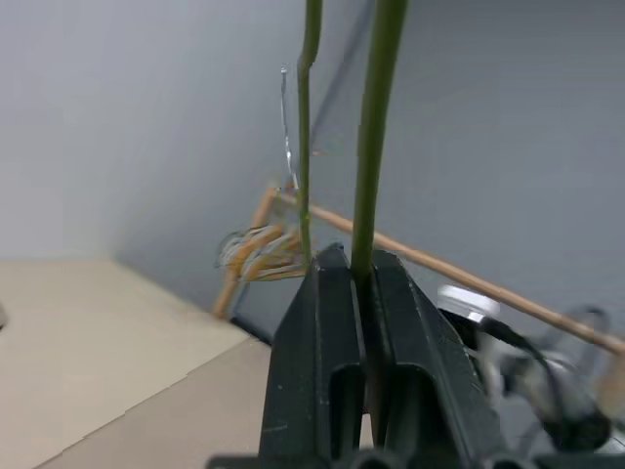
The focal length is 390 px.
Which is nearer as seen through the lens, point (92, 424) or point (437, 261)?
point (92, 424)

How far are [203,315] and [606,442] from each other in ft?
2.296

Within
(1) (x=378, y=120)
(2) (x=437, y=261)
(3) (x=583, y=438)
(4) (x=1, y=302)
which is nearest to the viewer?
(1) (x=378, y=120)

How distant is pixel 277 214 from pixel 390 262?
803mm

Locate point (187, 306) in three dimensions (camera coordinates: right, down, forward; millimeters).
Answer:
(-276, 150, 841)

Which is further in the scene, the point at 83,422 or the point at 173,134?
the point at 173,134

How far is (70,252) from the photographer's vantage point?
0.758 meters

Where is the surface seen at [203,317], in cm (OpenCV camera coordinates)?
(-23.3, 16.9, 82.0)

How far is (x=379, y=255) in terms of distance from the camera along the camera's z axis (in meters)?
0.082

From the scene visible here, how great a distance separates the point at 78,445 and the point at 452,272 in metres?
0.673

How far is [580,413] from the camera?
0.350m

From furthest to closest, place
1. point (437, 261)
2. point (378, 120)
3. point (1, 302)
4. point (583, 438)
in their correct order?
point (437, 261)
point (1, 302)
point (583, 438)
point (378, 120)

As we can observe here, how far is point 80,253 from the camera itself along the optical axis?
0.783m

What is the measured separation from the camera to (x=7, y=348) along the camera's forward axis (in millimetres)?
449

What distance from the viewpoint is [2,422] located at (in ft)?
1.148

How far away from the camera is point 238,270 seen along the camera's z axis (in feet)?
2.451

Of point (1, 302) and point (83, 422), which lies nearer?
point (83, 422)

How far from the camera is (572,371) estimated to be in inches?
14.18

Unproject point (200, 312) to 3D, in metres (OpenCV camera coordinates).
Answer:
(-0.247, 0.163, 0.844)

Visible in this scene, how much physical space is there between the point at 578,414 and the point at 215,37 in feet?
3.009

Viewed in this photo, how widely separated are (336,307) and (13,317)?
612 millimetres

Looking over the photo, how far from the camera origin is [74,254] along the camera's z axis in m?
0.767

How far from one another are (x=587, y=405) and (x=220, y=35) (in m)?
0.926
